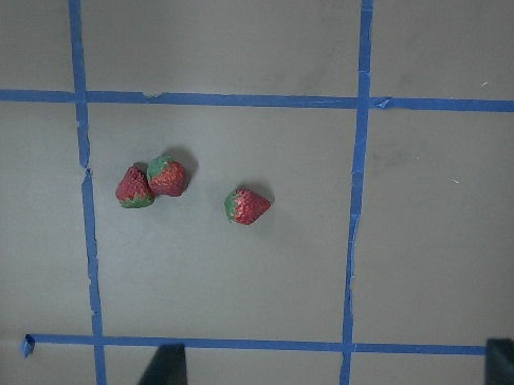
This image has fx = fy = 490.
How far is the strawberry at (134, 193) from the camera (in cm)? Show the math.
Physical size ~ 3.1 cm
Edge pixels: (125, 175), (141, 207)
Size in pixels = sqrt((141 - 125)**2 + (207 - 175)**2) = 36 px
Distance = focal length * physical size / size in pixels = 490 * 3.1 / 36 = 42.2 cm
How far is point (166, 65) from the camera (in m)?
0.414
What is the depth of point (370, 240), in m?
0.450
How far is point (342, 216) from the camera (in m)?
0.445
